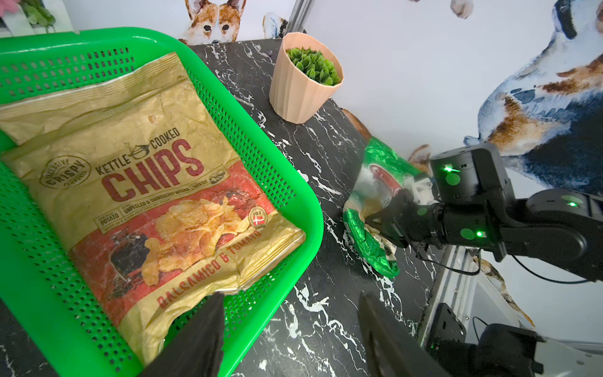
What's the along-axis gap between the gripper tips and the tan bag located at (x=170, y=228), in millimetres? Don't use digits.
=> One hundred twenty-four millimetres
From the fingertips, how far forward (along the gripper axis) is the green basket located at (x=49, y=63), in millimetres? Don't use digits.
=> Two hundred fifteen millimetres
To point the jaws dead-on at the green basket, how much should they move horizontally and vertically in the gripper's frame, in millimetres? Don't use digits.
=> Two hundred eighty-six millimetres left, ninety-five millimetres up
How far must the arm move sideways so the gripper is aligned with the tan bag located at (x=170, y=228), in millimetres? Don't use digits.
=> One hundred thirty-six millimetres left
